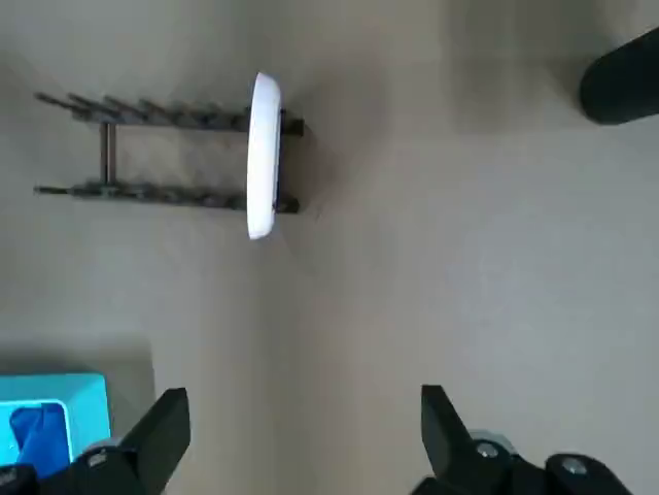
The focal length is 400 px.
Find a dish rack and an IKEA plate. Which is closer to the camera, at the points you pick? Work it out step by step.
Dish rack: pixel (155, 195), depth ≈ 54.5 cm
IKEA plate: pixel (265, 155), depth ≈ 37.4 cm
Comparison: 37.4 < 54.5
Answer: IKEA plate
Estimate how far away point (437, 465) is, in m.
0.114
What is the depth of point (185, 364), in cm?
58.6
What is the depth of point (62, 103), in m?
0.527
